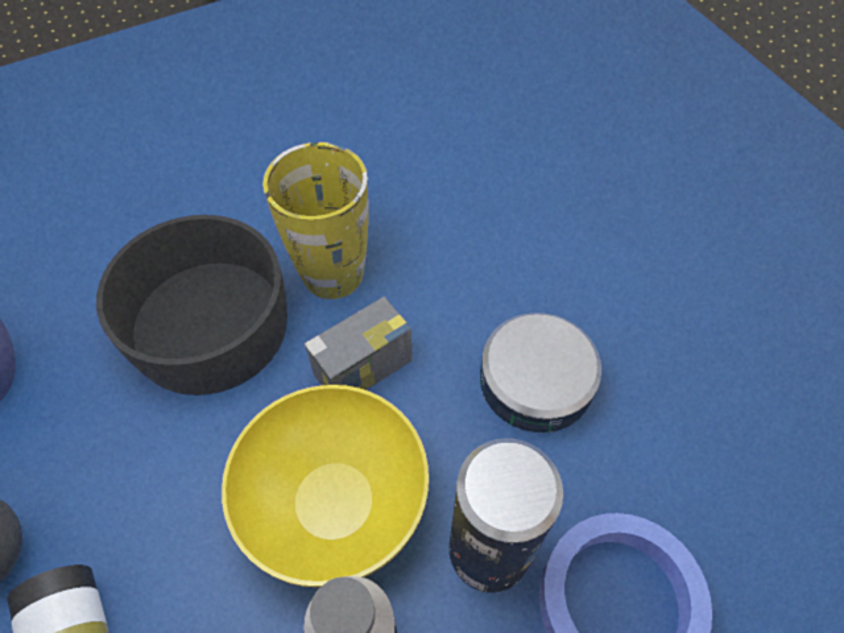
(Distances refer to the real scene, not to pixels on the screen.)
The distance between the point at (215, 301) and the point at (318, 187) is 124 millimeters.
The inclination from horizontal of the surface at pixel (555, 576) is 0°.
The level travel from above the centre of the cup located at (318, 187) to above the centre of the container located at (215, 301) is 106 millimeters.
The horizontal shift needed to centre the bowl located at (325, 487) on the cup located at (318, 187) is 191 millimeters.
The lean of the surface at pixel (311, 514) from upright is 90°.
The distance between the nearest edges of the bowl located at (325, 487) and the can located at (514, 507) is 19 millimeters.
